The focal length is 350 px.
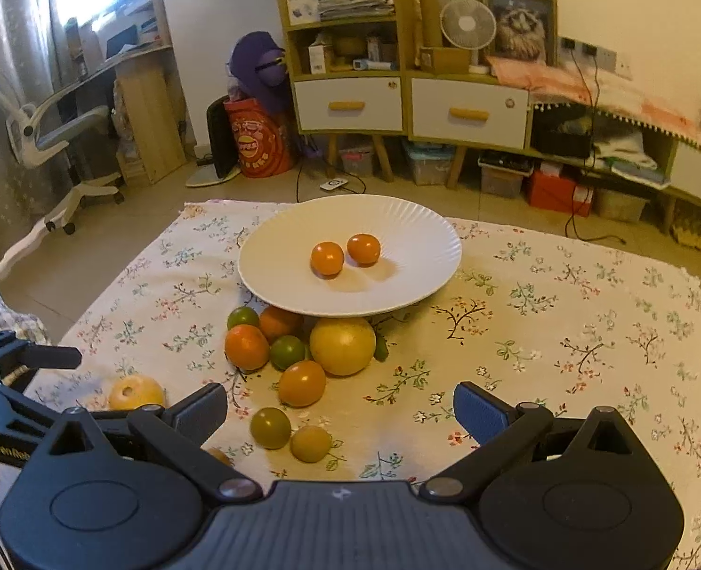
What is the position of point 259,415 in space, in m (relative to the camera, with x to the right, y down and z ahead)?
(-0.060, 0.086, 0.214)

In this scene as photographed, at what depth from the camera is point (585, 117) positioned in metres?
0.772

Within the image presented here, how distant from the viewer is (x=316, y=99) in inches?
41.37

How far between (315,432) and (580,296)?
28.2cm

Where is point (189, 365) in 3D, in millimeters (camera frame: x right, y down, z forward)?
(-142, 70, 281)

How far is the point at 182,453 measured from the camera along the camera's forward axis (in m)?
0.060

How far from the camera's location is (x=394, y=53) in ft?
3.201

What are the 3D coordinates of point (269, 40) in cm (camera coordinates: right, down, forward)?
(-29.7, -93.0, 106.5)

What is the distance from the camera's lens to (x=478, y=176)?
1165 millimetres

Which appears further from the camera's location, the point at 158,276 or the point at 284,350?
the point at 158,276

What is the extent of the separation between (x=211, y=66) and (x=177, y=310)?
4.987 feet

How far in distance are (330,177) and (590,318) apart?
3.691 ft

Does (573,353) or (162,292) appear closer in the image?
(573,353)

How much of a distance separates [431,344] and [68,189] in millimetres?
2066

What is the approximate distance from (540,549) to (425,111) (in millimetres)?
1121

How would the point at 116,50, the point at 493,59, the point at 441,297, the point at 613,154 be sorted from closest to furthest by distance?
the point at 441,297 → the point at 613,154 → the point at 493,59 → the point at 116,50

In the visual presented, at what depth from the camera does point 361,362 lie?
0.840 ft

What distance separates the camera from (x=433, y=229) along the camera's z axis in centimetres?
34.7

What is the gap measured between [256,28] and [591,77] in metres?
1.282

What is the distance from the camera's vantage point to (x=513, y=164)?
100.1 cm

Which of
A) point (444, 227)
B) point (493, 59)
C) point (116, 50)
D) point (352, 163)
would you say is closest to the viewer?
point (444, 227)

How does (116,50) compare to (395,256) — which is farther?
(116,50)

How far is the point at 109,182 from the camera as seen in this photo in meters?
1.535
